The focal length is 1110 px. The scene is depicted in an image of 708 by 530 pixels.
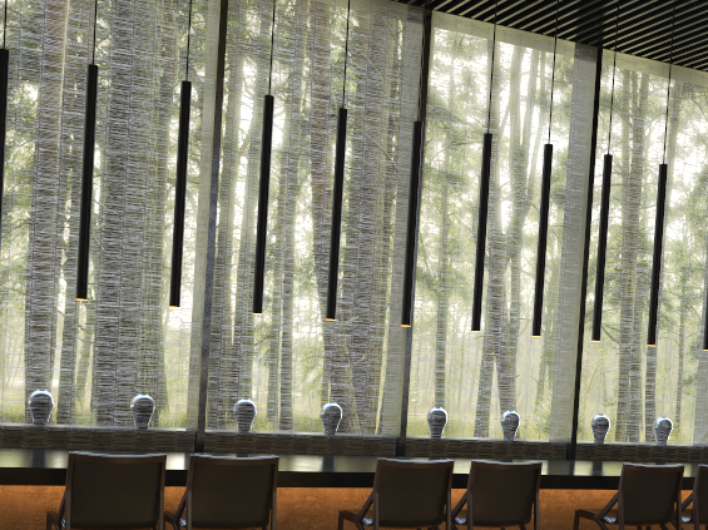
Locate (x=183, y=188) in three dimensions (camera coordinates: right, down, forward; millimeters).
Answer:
(-944, -415, 6457)

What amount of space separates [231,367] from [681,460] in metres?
12.9

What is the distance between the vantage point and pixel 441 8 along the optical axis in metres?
8.41

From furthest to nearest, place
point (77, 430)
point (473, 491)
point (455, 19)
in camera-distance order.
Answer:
point (455, 19) > point (77, 430) > point (473, 491)

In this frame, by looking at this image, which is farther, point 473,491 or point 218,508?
point 473,491

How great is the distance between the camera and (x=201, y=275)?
7728 mm

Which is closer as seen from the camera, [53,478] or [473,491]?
[53,478]

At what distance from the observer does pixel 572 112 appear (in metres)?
8.88

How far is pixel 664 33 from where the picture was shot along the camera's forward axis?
27.6 feet

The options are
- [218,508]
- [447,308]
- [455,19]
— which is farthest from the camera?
[447,308]

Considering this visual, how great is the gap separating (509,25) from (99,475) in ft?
16.0

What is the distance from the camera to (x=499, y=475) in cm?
617

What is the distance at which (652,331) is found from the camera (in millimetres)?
7580

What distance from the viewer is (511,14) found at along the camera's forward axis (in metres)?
8.31

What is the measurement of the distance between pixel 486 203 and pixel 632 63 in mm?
2831

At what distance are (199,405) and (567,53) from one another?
4.13 metres

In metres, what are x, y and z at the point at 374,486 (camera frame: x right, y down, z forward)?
(0.10, 1.20, 5.95)

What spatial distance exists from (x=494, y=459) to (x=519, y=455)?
32.2 inches

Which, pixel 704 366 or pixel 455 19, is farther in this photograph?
pixel 704 366

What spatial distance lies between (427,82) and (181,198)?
2.62m

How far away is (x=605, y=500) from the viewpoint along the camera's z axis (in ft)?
24.1

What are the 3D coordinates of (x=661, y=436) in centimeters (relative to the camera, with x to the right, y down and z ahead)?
(260, 144, 914)

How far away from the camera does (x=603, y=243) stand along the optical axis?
7.46m
